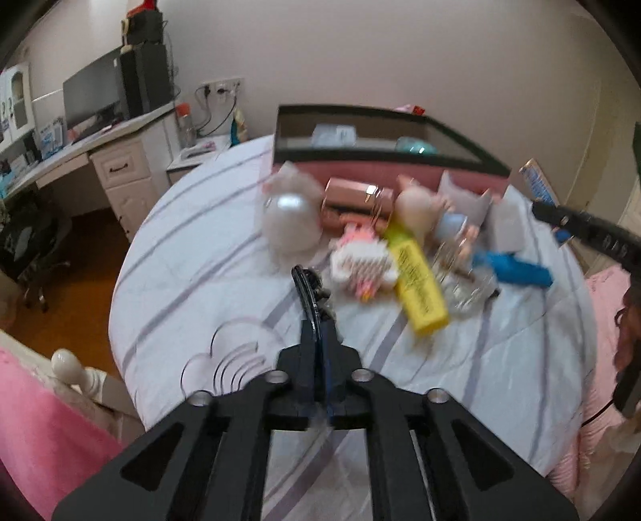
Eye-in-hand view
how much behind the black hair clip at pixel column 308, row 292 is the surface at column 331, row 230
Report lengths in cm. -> roughly 5.6 centimeters
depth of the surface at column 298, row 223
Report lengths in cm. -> roughly 16.4 centimeters
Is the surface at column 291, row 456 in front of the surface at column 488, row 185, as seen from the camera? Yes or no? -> yes
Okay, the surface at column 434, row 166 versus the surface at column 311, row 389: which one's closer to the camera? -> the surface at column 311, row 389
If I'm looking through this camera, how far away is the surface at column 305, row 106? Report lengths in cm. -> roughly 35.0 centimeters
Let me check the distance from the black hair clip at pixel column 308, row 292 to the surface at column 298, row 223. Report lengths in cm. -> roughly 5.3 centimeters
